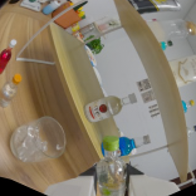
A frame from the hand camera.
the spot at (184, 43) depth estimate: 1.47 m
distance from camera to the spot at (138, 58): 1.82 m
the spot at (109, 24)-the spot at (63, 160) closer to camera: The spot at (63, 160)
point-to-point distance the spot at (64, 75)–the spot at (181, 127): 0.22 m
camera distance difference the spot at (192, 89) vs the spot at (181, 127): 1.40 m
